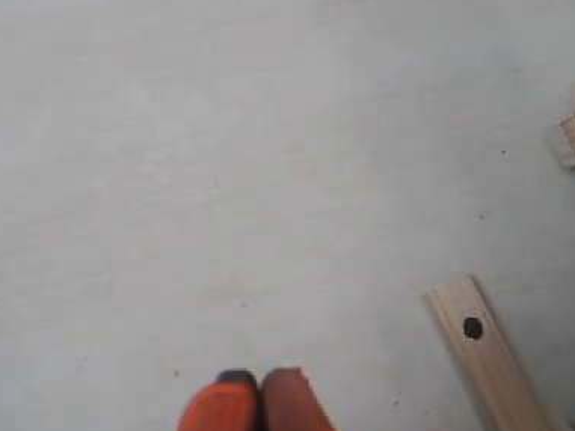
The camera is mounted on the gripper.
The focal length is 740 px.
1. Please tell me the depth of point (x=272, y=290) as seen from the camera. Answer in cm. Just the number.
25.7
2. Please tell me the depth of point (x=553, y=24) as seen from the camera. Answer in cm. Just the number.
33.2
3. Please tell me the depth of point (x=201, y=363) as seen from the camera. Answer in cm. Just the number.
24.2
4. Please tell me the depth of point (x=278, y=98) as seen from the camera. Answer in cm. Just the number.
28.3
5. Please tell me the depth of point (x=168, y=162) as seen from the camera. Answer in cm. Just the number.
26.3
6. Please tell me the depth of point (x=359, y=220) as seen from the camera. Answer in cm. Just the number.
27.5
